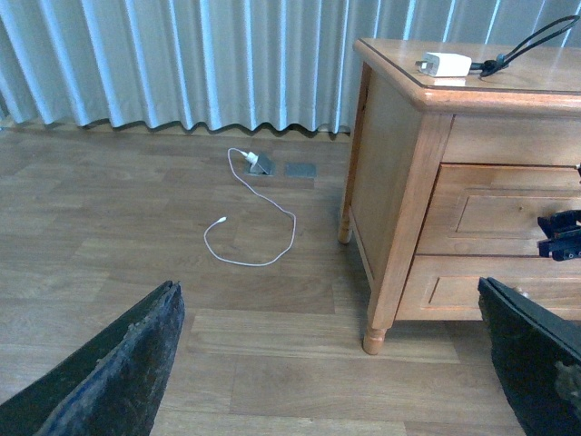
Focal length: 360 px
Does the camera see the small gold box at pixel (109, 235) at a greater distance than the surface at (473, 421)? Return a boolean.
I can't spot any small gold box.
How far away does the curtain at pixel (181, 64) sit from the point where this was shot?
Maybe 60.5 inches.
